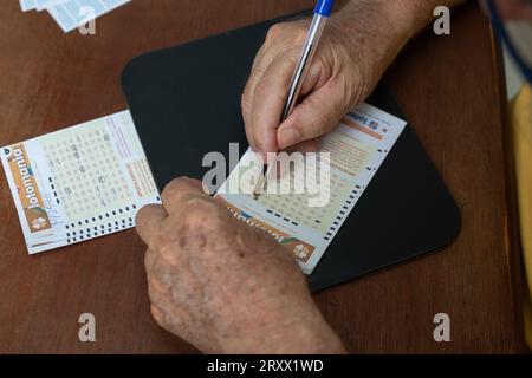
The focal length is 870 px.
camera range to the black mat - 58.9 cm.
depth reading for the lottery bet slip seen at column 299, row 196 - 56.3 cm.
viewer distance to the pen barrel - 55.1 cm.
the spot at pixel column 370, row 210 camera depth - 55.9 cm.
the black mat seen at column 212, row 119 → the pen barrel seen at column 304, row 63 length - 7.9 cm.
the spot at pixel column 465, row 78 observed depth - 60.9 cm.
